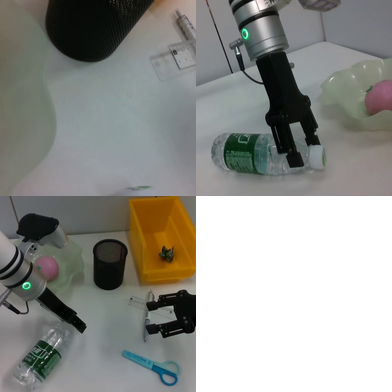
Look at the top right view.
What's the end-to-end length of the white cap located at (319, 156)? 1.4 inches
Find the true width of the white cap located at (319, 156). 0.9 inches
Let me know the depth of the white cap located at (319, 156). 13.3 inches
